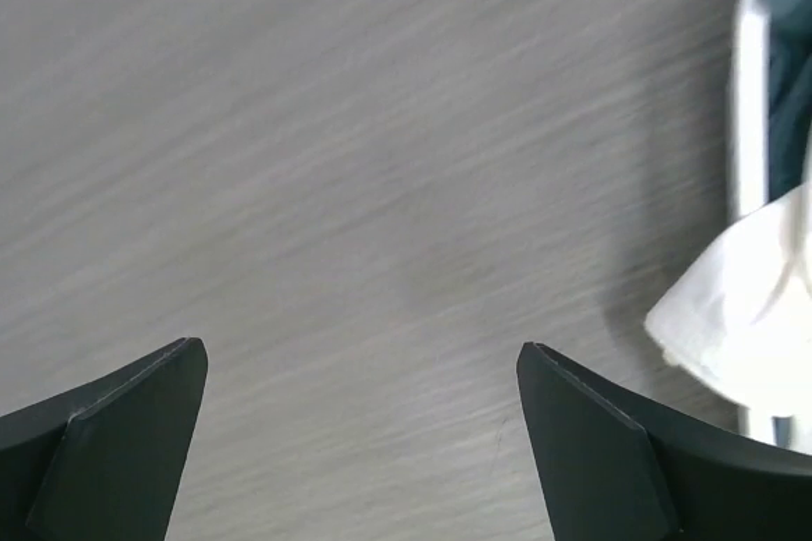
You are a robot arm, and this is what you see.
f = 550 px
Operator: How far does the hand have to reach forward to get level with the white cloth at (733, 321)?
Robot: Along the tool axis, the white cloth at (733, 321) sits beyond the tool tip by 6.9 centimeters.
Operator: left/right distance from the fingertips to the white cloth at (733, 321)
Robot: The lateral shift required before the jaws line up with the white cloth at (733, 321) is 17.1 centimeters right.
